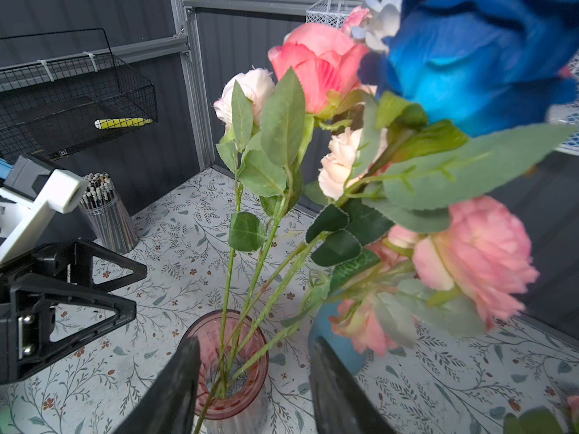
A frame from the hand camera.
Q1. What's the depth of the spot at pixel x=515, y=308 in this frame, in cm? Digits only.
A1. 12.4

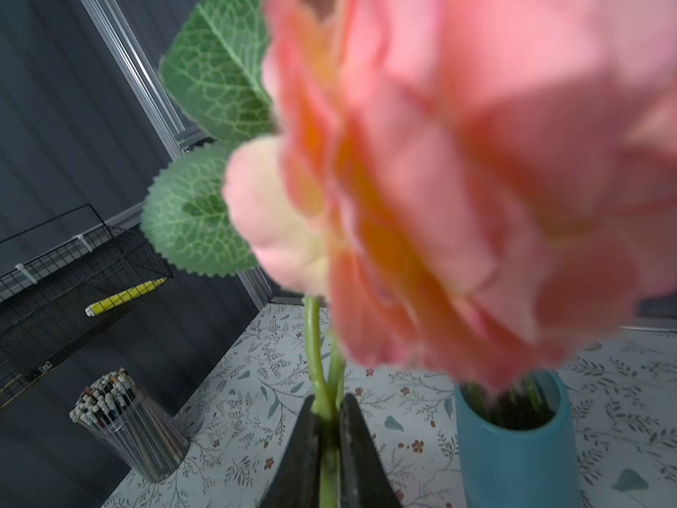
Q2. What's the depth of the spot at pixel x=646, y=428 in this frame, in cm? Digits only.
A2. 33.7

